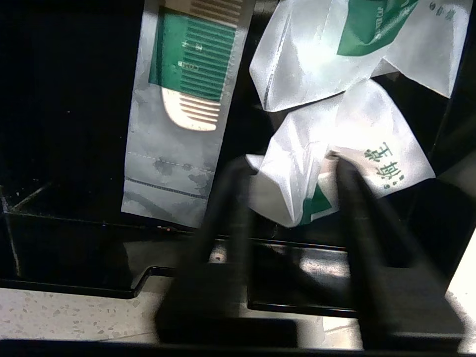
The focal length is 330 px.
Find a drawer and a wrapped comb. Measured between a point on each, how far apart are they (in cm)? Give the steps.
Drawer: at (474, 99), depth ≈ 11.9 cm
Wrapped comb: at (182, 99), depth ≈ 13.2 cm
Difference across the image ≈ 11.2 cm
Depth difference = 13.2 - 11.9 = 1.3 cm
Distance = √(difference across the image² + depth difference²) = √(11.2² + 1.3²) = 11.3 cm
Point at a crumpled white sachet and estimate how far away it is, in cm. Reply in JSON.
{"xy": [286, 183], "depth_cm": 11.4}
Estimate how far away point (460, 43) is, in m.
0.107
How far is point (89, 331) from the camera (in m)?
0.194
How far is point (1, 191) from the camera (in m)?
0.151
